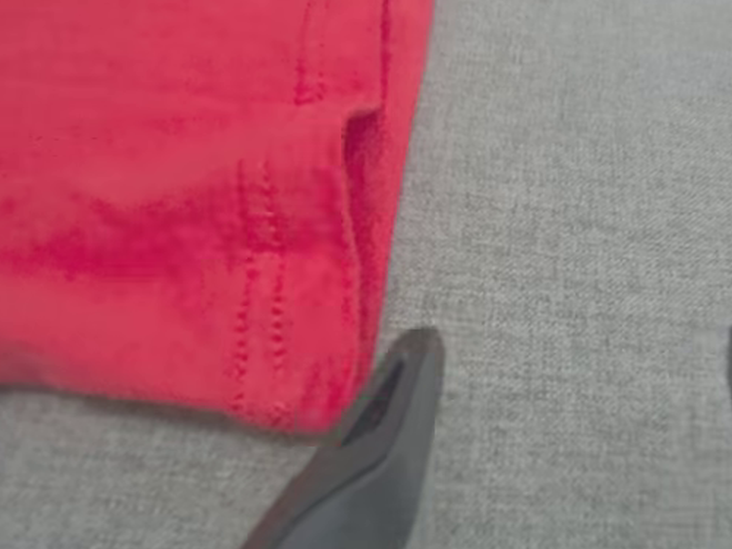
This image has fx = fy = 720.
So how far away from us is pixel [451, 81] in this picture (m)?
0.156 m.

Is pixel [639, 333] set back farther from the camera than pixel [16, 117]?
Nope.

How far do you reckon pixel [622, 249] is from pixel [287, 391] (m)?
0.065 m.

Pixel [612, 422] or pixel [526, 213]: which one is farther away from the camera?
Pixel [526, 213].

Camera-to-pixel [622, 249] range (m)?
0.131 m.

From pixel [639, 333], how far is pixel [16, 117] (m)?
0.118 m.

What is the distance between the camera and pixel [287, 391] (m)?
0.117 m.

